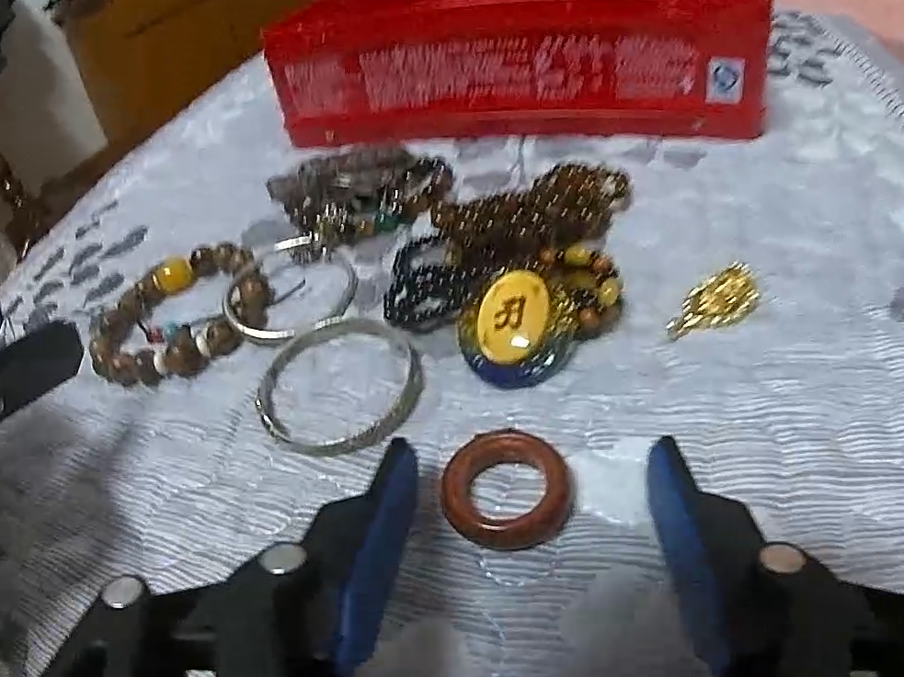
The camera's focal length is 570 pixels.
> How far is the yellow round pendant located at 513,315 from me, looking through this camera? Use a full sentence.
The depth of the yellow round pendant located at 513,315 is 15.4 cm.
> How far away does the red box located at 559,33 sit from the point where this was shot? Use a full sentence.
From where the picture was taken, the red box located at 559,33 is about 21.5 cm away.
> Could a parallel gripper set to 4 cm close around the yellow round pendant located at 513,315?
Yes.
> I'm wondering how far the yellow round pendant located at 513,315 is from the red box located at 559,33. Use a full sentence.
Between the red box located at 559,33 and the yellow round pendant located at 513,315, the distance is 13.3 cm.
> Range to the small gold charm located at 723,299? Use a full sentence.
From the viewpoint of this photo, the small gold charm located at 723,299 is 16.0 cm away.
